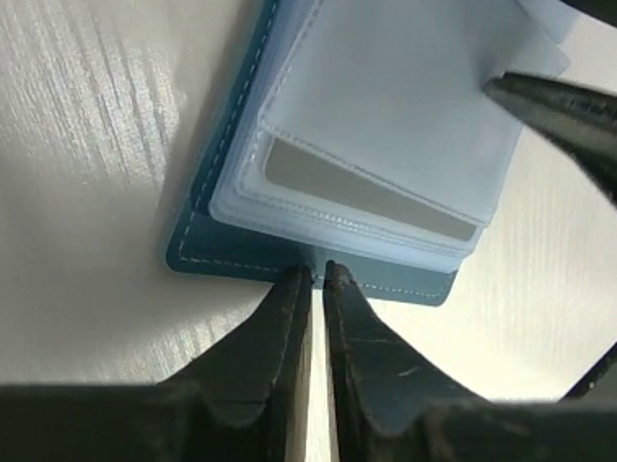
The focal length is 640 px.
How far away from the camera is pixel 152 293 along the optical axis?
0.13m

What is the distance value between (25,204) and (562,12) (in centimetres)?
15.6

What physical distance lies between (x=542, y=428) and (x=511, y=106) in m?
0.14

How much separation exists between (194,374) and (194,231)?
1.84 inches

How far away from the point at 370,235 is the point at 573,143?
0.181 ft

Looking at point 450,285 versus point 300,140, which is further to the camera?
point 450,285

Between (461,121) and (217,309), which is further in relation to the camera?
(461,121)

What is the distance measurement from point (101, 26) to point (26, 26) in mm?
12

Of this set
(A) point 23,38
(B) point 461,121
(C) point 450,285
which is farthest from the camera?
(C) point 450,285

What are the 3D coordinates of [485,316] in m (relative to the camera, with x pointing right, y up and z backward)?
(0.063, -0.030, -0.225)

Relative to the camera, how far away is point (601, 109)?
5.34 inches

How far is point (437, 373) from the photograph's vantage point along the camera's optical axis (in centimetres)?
8.5

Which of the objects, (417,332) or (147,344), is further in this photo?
(417,332)

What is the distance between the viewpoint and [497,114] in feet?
0.57

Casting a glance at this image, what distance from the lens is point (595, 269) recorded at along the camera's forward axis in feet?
0.91

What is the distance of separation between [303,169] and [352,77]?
23 millimetres

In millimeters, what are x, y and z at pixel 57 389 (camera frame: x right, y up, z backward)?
(-14, -9, -35)

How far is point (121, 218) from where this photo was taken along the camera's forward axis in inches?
4.68

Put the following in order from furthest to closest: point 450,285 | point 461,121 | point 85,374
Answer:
point 450,285, point 461,121, point 85,374

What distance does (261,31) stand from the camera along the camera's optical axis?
0.12 m

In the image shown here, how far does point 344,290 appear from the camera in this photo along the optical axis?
0.12 metres

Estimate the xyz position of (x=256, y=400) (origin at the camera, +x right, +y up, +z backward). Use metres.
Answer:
(-0.006, -0.019, -0.074)

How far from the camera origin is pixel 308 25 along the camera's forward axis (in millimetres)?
125
